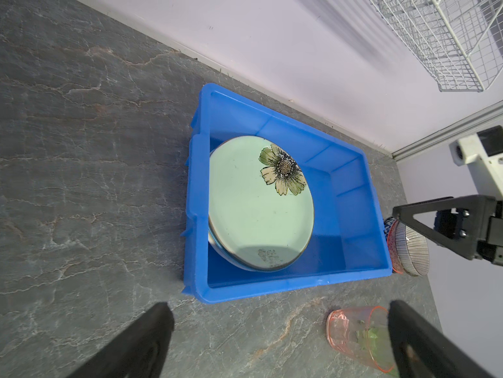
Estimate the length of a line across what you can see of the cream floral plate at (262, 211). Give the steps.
Real size ~ 20.1 cm
Opposite edges: (260, 270), (262, 138)
Size in pixels = sqrt((262 - 260)**2 + (270 - 138)**2) = 132 px
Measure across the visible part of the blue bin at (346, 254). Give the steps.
Real size ~ 24.3 cm
Opposite edges: (259, 104), (288, 290)
Size in pixels = sqrt((288 - 259)**2 + (290 - 104)**2) = 188 px
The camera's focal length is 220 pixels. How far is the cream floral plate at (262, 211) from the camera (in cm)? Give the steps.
Depth = focal length * real size / size in pixels = 220 * 20.1 / 132 = 33.5 cm
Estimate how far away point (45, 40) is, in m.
0.274
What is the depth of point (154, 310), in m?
0.085
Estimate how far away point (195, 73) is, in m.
0.399
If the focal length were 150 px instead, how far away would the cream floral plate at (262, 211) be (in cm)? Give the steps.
Depth = focal length * real size / size in pixels = 150 * 20.1 / 132 = 22.8 cm
